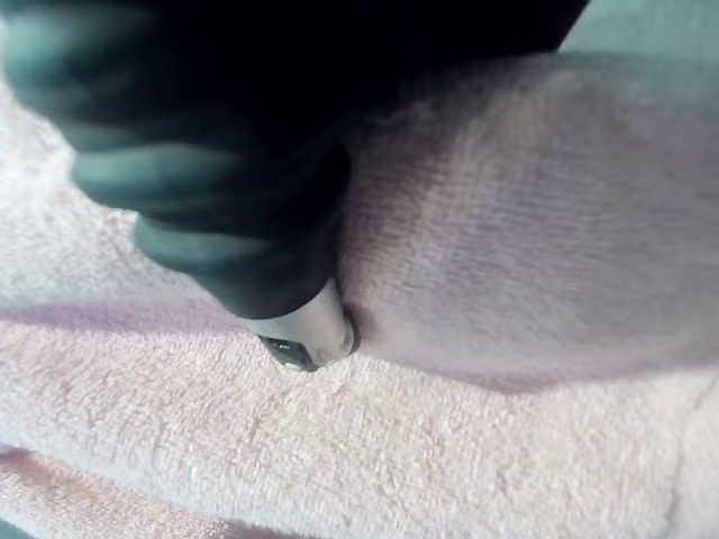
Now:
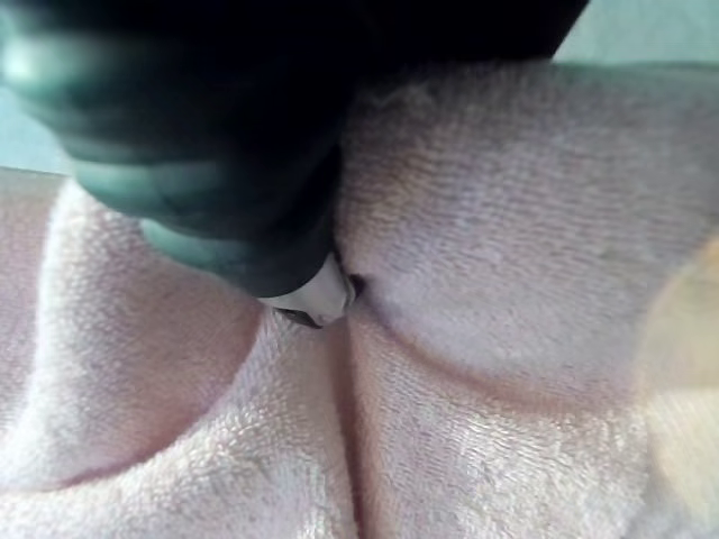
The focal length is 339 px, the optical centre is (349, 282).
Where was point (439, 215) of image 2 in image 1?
moved
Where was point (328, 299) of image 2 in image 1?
moved
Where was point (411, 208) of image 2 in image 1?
moved
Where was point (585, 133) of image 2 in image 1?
moved
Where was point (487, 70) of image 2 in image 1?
on the gripper
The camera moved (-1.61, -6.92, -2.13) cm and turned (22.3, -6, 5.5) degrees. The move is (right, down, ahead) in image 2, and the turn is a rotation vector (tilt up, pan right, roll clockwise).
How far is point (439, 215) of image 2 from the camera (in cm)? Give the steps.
Match in image 1: it moved, so can't triangulate
Depth by eye ≈ 9.6 cm
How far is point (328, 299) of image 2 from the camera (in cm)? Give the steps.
Match in image 1: it moved, so can't triangulate
Depth by eye ≈ 8.9 cm
